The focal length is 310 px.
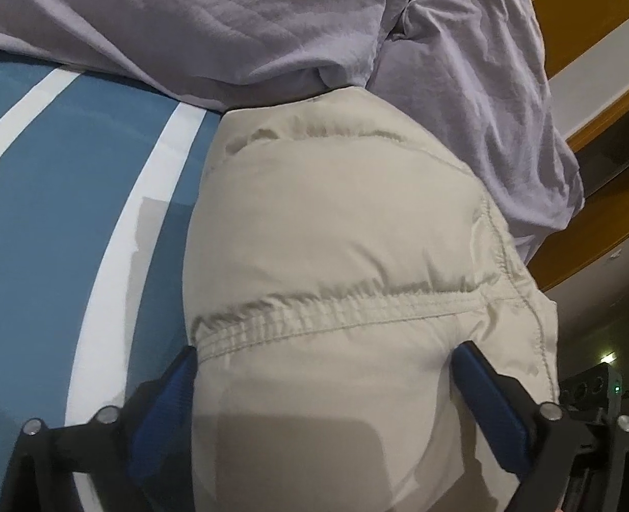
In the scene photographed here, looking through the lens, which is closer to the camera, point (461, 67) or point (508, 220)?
point (461, 67)

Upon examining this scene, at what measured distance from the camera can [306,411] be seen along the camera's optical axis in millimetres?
85

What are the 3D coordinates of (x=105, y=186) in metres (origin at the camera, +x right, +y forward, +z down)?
(-0.133, 0.163, -0.044)

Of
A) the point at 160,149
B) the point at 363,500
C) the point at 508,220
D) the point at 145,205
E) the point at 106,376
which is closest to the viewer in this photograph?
the point at 363,500

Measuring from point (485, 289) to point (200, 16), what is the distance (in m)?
0.278

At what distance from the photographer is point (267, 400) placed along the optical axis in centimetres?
8.8

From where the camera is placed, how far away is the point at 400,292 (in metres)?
0.107

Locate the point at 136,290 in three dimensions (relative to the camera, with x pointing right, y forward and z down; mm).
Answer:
(-96, 148, 18)

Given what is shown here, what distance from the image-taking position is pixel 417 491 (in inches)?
3.10

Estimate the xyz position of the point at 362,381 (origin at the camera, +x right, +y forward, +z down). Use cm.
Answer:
(1.5, 9.2, 3.9)

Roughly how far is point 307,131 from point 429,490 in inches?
5.96

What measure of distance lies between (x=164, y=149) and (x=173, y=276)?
0.107 meters

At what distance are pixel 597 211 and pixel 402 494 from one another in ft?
5.587

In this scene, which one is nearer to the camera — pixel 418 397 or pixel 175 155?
pixel 418 397

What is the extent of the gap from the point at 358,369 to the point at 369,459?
30 mm

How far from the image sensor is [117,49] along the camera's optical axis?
183mm

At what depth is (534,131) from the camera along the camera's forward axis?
33.6 cm

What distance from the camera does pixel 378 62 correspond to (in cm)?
28.8

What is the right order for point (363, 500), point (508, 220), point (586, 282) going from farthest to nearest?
point (586, 282) > point (508, 220) > point (363, 500)

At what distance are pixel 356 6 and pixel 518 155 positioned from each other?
11.11 inches

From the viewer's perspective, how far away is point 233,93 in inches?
10.45

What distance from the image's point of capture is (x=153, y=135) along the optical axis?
209 mm

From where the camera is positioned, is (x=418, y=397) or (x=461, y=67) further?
(x=461, y=67)
